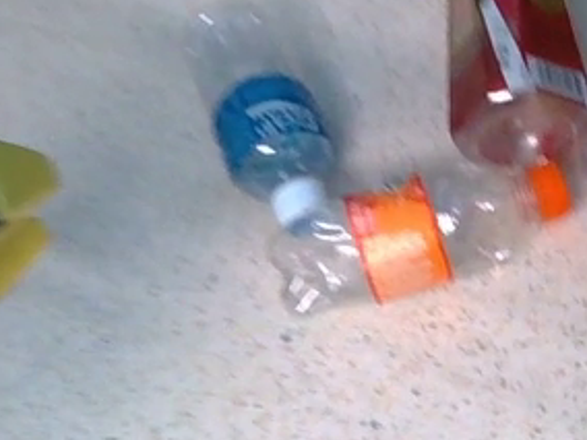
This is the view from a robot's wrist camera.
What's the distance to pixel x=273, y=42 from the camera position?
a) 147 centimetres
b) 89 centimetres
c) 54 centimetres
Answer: c
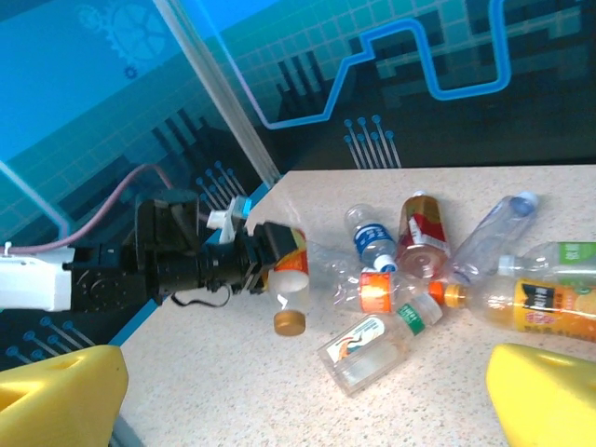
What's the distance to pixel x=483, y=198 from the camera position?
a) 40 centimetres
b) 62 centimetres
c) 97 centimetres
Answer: b
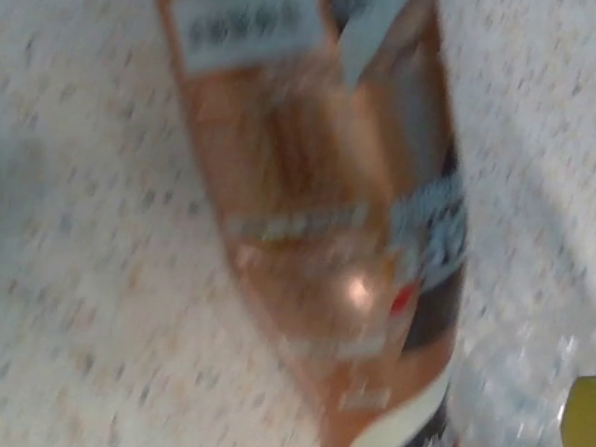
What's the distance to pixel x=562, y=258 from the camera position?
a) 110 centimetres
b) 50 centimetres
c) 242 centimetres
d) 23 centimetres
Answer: d
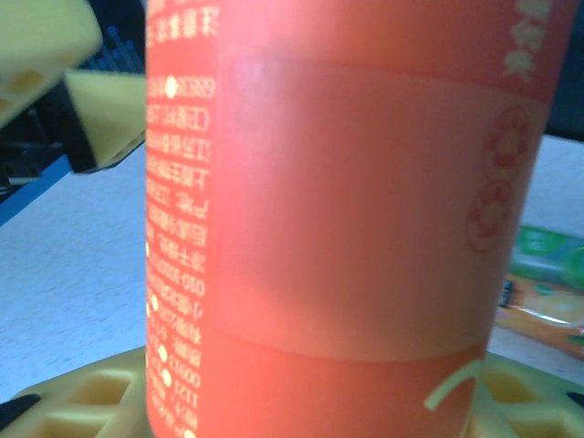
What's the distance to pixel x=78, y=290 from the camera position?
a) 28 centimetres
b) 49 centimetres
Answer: b
